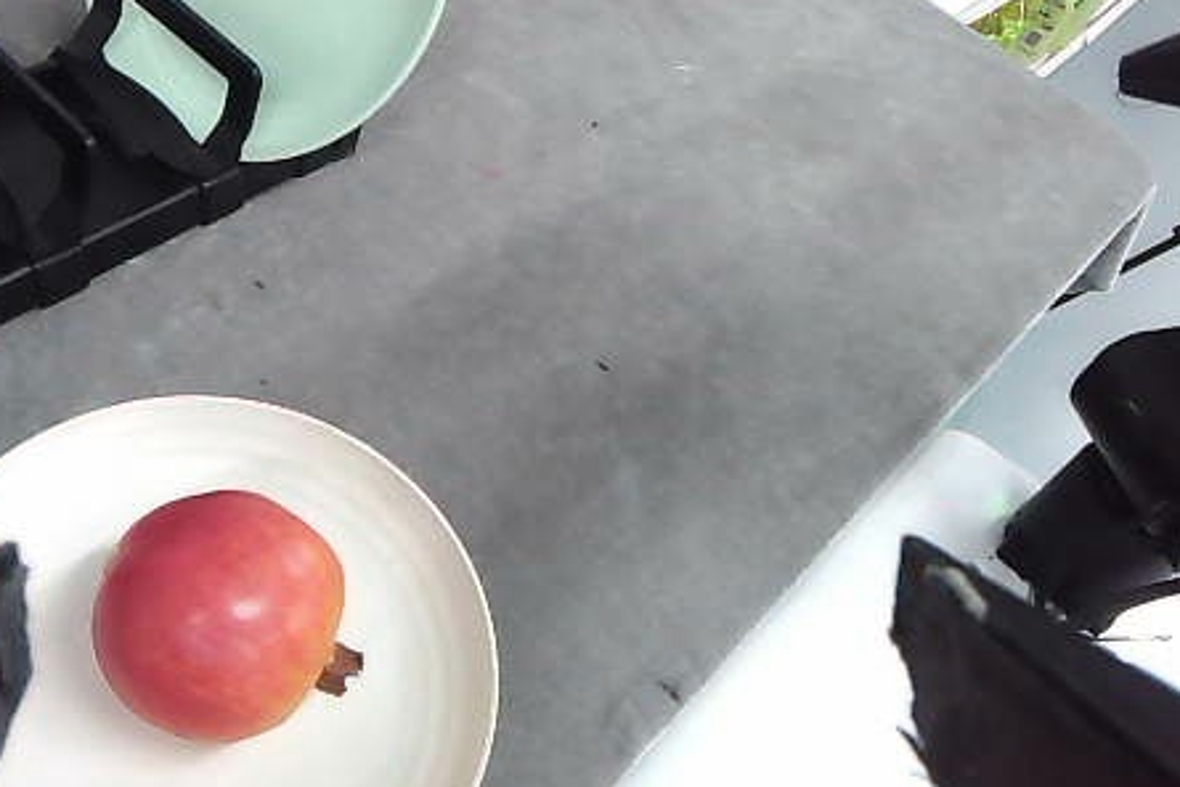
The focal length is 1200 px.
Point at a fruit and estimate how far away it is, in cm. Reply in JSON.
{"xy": [221, 616], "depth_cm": 37.7}
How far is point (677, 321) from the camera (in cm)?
61.8
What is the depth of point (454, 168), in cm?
65.1
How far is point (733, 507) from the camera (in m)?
0.546
